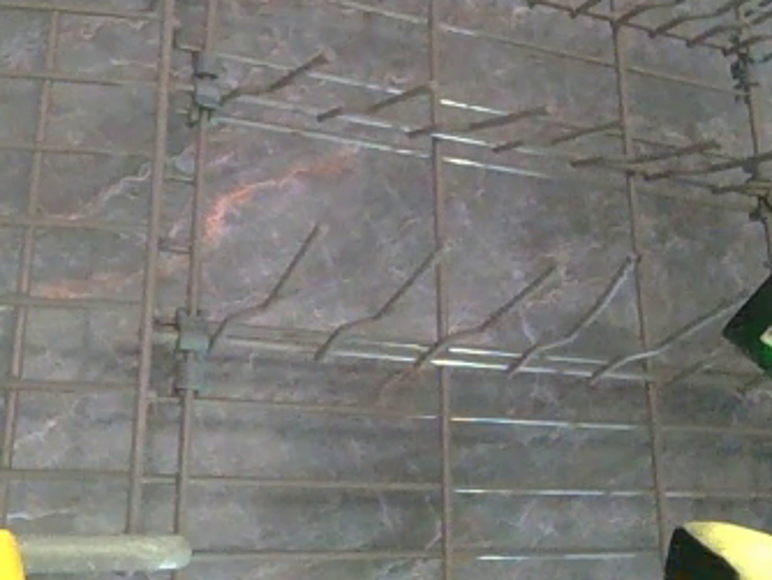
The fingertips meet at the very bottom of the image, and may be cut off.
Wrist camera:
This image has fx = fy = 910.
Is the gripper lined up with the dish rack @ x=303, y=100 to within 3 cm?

No.

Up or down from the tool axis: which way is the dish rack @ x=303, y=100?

Down.

